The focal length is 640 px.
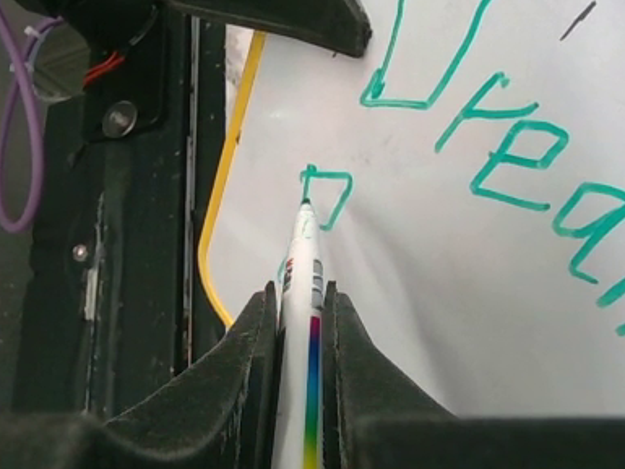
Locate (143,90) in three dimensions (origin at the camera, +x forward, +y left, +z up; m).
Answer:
(0.465, 0.123, 0.105)

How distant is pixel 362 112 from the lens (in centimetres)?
20.5

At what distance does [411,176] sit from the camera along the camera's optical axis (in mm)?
196

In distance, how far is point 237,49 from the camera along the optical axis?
0.446 metres

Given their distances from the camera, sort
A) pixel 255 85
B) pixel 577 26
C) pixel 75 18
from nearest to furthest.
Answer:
pixel 577 26 < pixel 255 85 < pixel 75 18

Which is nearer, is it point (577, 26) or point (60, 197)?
point (577, 26)

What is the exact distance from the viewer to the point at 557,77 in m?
0.149

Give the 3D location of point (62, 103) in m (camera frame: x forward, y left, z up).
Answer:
(0.504, 0.197, 0.104)

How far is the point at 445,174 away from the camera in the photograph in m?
0.185

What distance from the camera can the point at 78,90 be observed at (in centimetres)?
50.2

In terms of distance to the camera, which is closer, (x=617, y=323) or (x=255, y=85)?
(x=617, y=323)

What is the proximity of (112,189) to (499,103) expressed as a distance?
1.138 ft

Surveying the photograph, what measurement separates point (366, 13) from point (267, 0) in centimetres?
3.9

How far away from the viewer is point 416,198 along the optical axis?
197 mm

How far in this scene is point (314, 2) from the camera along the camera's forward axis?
19.6 centimetres

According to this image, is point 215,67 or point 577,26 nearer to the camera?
point 577,26

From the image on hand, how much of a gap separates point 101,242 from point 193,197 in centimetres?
7.1

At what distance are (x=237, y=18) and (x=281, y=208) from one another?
7.5 centimetres

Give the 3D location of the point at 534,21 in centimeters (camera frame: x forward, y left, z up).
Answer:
(15.0, -5.3, 5.1)

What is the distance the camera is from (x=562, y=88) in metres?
0.149

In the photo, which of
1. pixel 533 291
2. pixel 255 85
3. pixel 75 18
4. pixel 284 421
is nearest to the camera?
pixel 284 421

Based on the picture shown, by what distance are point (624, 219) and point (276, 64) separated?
135 millimetres

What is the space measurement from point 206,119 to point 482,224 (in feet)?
1.025
